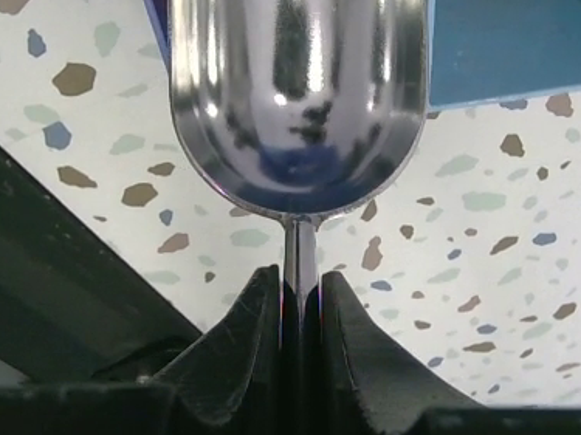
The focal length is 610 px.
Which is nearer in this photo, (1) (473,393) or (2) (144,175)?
(2) (144,175)

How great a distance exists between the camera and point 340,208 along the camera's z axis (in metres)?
0.13

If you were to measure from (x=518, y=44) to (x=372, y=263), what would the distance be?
0.19 meters

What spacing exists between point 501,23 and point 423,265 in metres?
0.19

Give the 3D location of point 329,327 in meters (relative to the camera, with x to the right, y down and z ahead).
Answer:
(0.007, 0.019, 0.103)

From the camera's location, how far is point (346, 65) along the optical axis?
11.6 cm

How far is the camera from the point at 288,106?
11.7 cm

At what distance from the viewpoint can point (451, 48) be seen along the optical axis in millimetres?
209

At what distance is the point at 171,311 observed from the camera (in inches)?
14.87

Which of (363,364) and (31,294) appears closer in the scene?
(363,364)

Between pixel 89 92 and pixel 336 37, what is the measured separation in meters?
0.17

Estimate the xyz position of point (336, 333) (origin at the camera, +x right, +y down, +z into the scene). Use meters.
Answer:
(0.008, 0.019, 0.099)

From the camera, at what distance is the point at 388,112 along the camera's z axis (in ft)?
0.40

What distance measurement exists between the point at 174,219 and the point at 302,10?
222 millimetres

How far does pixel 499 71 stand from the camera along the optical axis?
19.9 centimetres

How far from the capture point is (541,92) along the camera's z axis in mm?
192

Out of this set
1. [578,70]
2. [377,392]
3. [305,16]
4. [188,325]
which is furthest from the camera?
[188,325]

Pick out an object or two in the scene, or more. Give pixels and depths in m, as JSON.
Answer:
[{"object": "metal scoop", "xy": [299, 10], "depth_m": 0.110}]
